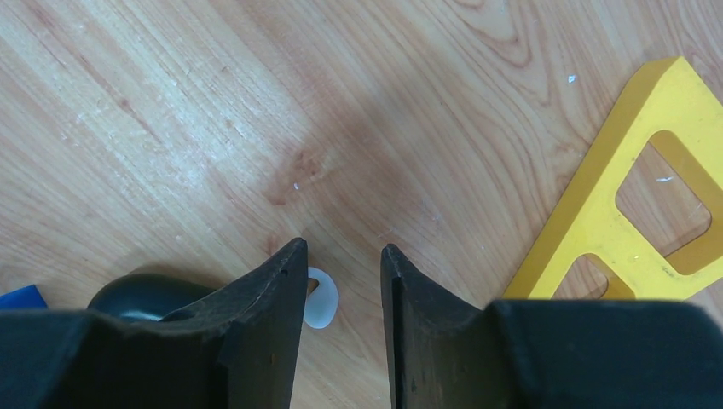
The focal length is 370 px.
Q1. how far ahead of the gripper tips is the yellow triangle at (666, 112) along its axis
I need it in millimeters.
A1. approximately 33 millimeters

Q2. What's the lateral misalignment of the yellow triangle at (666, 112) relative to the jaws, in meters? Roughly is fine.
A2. right by 0.12 meters

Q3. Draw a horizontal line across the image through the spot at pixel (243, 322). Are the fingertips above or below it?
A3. above

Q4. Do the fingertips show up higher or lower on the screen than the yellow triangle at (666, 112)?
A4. lower

